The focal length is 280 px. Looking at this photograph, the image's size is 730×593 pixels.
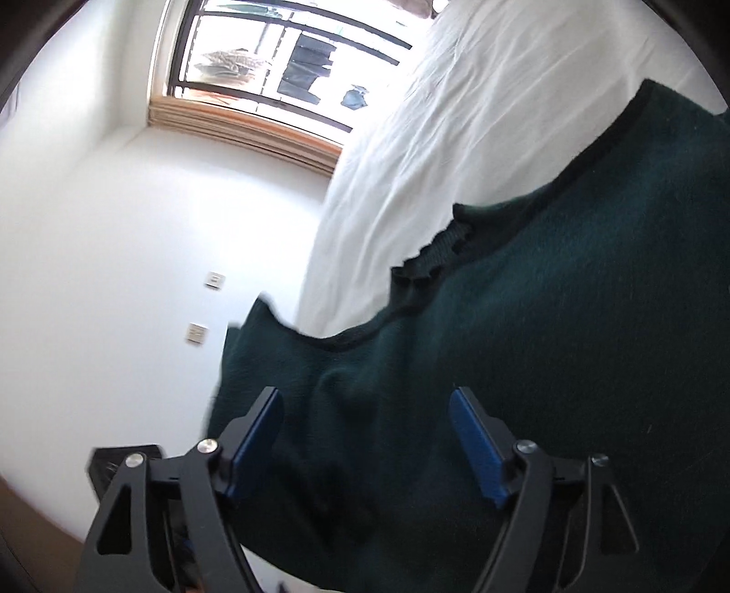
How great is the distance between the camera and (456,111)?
0.284 meters

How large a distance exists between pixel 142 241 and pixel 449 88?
1754 mm

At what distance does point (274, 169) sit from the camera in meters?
2.067

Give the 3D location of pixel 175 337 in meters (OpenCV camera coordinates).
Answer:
(-0.969, 0.115, 1.207)

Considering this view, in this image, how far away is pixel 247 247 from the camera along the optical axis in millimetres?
1643

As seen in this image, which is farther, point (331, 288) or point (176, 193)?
point (176, 193)

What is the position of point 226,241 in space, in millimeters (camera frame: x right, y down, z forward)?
(-864, -464, 1579)

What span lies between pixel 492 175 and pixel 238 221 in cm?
183.5

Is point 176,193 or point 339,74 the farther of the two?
point 339,74

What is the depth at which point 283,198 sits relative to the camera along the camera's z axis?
1.972 m

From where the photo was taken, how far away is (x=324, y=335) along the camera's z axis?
0.474 meters

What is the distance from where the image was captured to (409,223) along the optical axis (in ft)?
1.030

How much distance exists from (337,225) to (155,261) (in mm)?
1312

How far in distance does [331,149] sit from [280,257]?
113.7cm

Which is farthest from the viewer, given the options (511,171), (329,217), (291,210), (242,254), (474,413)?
(291,210)

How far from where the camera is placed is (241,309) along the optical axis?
145.8cm

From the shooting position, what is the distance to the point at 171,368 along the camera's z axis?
44.83 inches

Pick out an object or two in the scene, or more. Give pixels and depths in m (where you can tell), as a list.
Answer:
- window (283,68)
- sheet (456,127): 0.274 m
